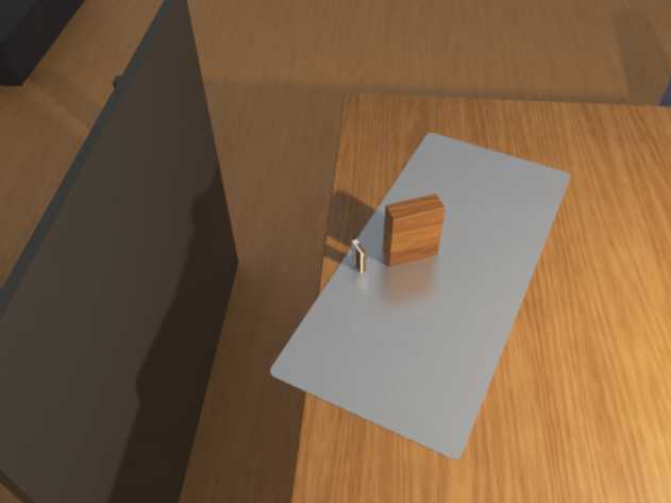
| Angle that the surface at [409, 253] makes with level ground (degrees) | 90 |
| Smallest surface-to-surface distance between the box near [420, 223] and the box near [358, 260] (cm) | 4.5 |
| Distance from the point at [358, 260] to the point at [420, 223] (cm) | 12.8 |
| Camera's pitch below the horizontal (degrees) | 48 |
